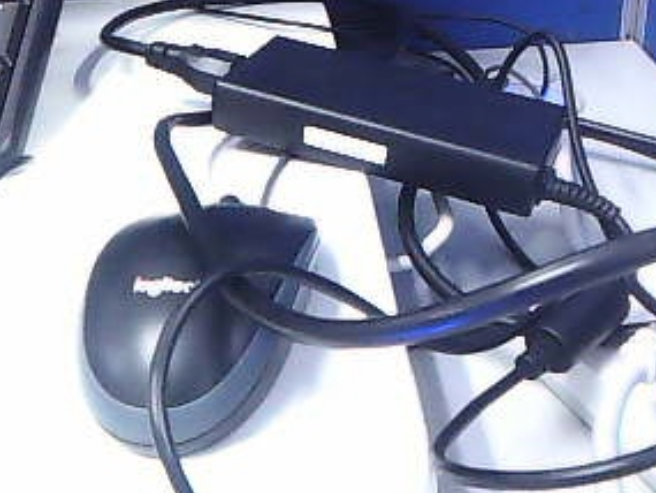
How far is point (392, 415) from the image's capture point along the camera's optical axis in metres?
0.277

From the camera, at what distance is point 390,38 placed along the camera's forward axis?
608mm

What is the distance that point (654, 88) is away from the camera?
0.626 metres

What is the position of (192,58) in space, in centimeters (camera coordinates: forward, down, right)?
(44.2, -8.0, -5.8)

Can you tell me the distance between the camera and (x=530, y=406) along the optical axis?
356 millimetres

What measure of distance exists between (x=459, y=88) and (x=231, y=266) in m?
0.197

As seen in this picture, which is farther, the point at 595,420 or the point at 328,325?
the point at 595,420

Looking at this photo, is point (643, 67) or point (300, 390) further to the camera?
point (643, 67)

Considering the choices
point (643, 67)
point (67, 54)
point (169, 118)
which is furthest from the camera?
point (643, 67)

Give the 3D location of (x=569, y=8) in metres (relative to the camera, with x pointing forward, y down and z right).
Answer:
(0.675, -0.153, 0.155)

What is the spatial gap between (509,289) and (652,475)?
0.142m

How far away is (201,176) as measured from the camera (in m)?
0.400

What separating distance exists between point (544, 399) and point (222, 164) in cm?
14.9

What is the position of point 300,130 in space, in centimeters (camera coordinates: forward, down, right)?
(40.0, -4.5, -1.1)

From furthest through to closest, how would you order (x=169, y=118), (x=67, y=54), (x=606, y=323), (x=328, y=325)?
(x=67, y=54) > (x=169, y=118) > (x=606, y=323) > (x=328, y=325)

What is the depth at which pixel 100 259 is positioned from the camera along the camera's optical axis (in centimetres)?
29.1

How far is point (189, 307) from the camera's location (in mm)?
239

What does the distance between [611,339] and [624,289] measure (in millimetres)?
21

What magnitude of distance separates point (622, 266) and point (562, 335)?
0.434ft

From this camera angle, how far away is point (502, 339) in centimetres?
33.3

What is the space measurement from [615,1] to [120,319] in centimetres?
50.2

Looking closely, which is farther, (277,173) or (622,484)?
(277,173)

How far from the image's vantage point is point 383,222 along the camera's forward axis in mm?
425
